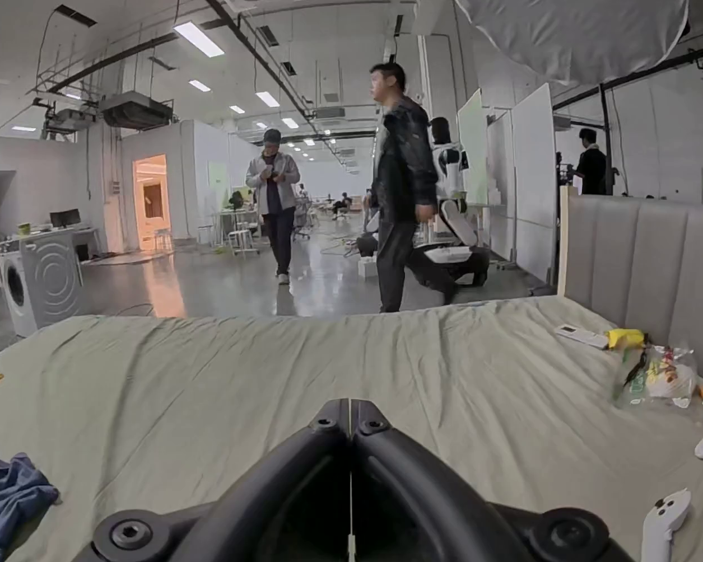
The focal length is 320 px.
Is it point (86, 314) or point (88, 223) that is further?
point (88, 223)

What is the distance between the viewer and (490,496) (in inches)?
12.43

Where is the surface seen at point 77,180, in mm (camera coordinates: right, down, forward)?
(-6535, -2307, 5444)

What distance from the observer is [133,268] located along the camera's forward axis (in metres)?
4.917

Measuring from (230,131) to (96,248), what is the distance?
169.22 inches

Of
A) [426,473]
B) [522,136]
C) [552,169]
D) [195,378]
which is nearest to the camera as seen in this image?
[426,473]

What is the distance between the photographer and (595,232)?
0.746 metres

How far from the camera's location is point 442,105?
522.3 centimetres

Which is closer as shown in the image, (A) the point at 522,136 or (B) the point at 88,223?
(A) the point at 522,136

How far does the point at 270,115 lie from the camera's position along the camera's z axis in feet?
22.604

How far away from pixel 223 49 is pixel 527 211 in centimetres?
498.1

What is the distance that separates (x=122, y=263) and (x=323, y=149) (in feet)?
16.323

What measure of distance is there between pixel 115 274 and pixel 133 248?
214.1 centimetres

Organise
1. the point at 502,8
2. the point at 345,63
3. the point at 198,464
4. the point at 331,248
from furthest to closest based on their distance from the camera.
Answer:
the point at 345,63 > the point at 331,248 > the point at 502,8 > the point at 198,464

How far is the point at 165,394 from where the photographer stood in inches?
21.86

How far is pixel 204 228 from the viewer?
6425 mm

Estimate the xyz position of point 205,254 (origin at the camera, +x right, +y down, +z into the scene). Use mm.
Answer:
(-2794, -491, 5664)

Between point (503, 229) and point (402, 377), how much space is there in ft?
11.373

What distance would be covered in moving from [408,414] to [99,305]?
3958 millimetres

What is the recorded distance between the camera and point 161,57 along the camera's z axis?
506.2 cm

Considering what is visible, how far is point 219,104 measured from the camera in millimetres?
6567

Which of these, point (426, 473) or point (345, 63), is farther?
point (345, 63)

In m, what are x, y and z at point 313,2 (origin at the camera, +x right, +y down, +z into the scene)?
(-0.736, -5.385, 4.568)
